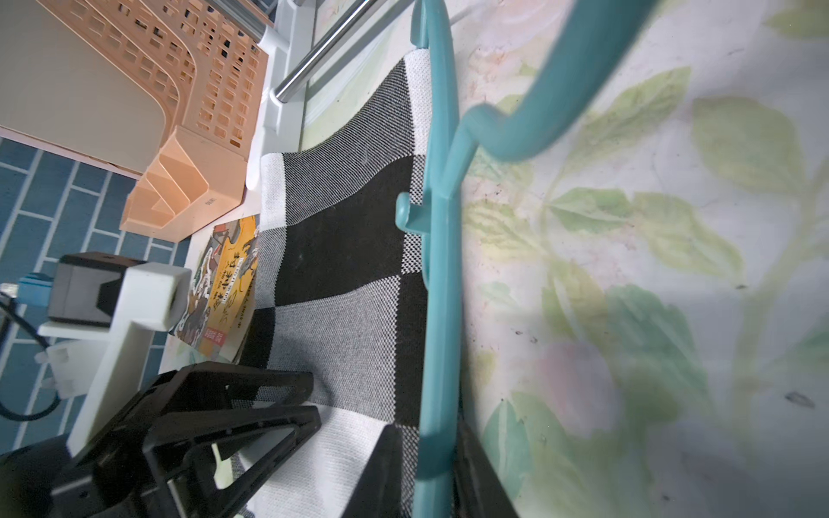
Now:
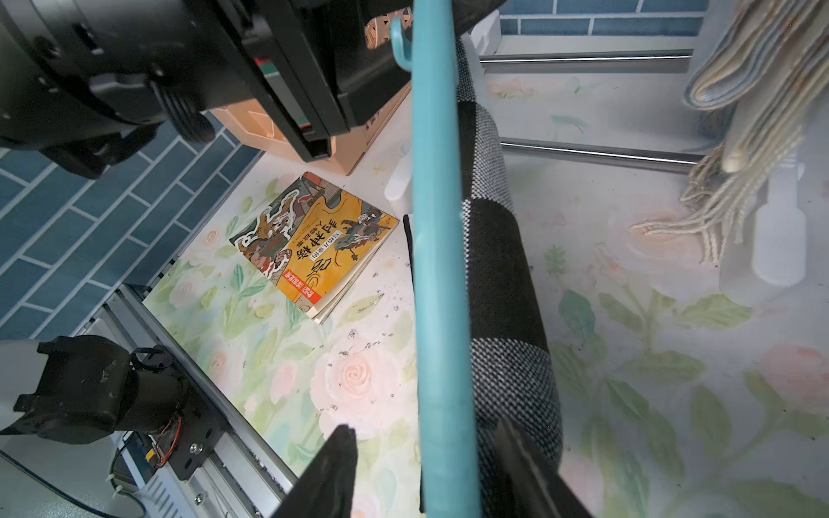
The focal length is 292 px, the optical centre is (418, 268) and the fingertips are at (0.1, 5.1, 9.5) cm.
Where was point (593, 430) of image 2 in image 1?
[558, 288]
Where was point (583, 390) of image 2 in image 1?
[522, 242]
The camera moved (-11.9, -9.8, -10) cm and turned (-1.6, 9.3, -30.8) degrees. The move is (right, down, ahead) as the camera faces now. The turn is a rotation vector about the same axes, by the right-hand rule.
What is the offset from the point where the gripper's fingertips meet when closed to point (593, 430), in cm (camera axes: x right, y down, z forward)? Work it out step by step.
Same point in image 1: (558, 288)
Lens distortion: small
Without the rotation = (558, 288) rotated by (1.6, -9.3, 30.8) degrees = (480, 332)
Shift in x = 480 - 593 = -113 px
Pixels from centre = 480 - 418 = 62 px
Depth = (focal length · move right - pixels from centre · move ahead) / shift = (292 · (-11.9) - 62 · (-10)) / (-113) = (-3474.8 - (-620)) / (-113) = -2854.8 / (-113) = 25.3 cm
Right of the camera ≈ 15.1 cm
Down from the camera ≈ 13.1 cm
Offset = (right, down, depth) - fingertips = (15.1, 13.1, 25.3) - (0.1, 5.1, 9.5) = (15.0, 8.0, 15.8) cm
Would closing now pinch that exact spot? no
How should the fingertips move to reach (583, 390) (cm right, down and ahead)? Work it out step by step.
Same point in image 1: (522, 242)
Lens distortion: small, but non-square pixels can throw off triangulation
Depth ≈ 26.7 cm
Right of the camera ≈ 15.0 cm
Down from the camera ≈ 10.3 cm
Offset = (right, down, depth) - fingertips = (15.0, 10.3, 26.7) - (0.1, 5.1, 9.5) = (14.9, 5.2, 17.2) cm
Would closing now pinch that exact spot? no
